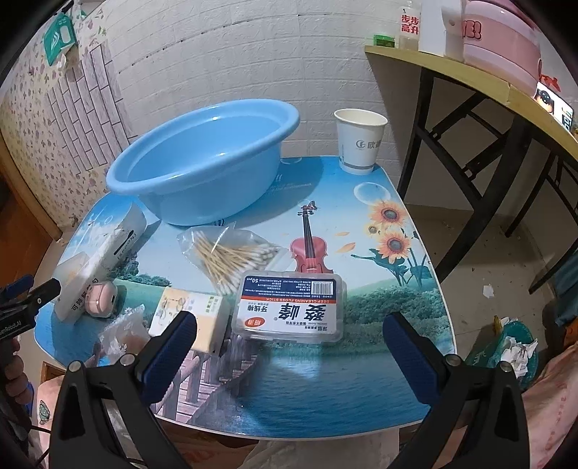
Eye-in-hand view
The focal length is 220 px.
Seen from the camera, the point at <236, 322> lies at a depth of 148 millimetres.
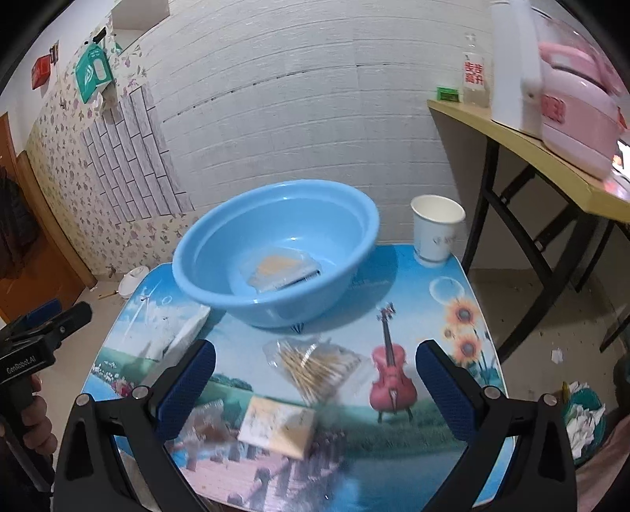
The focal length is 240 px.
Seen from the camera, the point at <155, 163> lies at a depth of 752 millimetres.
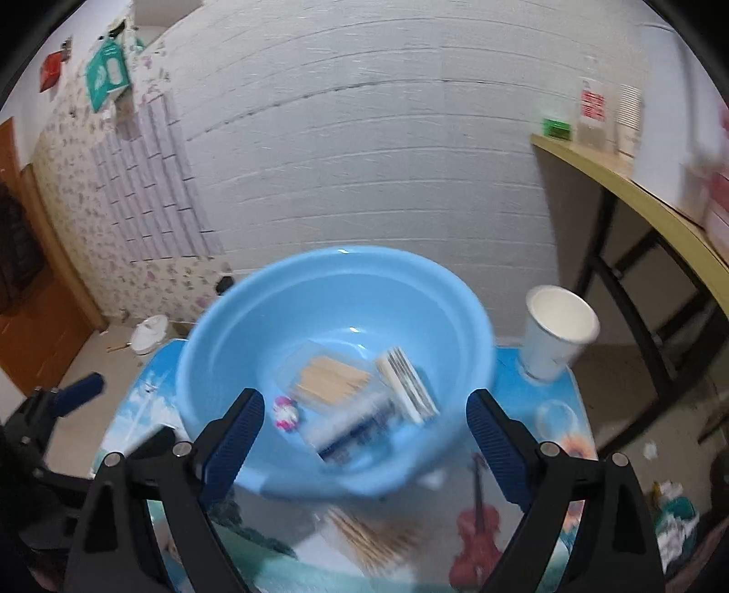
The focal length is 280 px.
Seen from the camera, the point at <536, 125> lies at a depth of 416 millimetres.
